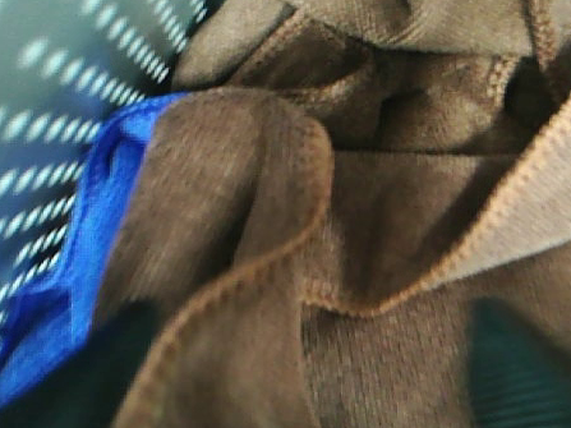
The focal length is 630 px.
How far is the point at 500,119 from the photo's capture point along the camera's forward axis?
0.508ft

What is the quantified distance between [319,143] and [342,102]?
3.8cm

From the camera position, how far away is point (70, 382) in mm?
89

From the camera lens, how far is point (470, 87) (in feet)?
0.518

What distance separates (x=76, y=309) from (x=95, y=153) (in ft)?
0.109

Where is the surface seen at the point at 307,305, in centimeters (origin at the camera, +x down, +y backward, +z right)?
(2.1, -14.9, 0.5)

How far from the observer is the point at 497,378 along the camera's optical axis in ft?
0.340

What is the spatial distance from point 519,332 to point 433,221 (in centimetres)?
4.8

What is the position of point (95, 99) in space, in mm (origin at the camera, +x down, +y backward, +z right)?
(-22, -121, -36)

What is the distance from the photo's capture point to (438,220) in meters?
0.146

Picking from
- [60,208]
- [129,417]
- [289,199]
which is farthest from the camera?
[60,208]

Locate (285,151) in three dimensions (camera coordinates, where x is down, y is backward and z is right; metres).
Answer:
(-0.012, -0.116, 0.000)

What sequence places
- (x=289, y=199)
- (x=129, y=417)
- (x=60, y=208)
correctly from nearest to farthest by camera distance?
(x=129, y=417), (x=289, y=199), (x=60, y=208)

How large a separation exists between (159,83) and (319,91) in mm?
41

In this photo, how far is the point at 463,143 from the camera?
155 millimetres

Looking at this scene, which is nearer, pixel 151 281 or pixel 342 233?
pixel 151 281

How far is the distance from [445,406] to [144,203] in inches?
3.23

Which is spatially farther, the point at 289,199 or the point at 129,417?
the point at 289,199

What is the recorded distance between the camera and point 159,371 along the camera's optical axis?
0.294ft

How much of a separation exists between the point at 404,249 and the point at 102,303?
0.068m

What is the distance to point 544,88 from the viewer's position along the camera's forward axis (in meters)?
0.145

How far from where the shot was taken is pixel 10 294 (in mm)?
139

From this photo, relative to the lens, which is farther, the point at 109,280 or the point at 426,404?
the point at 426,404
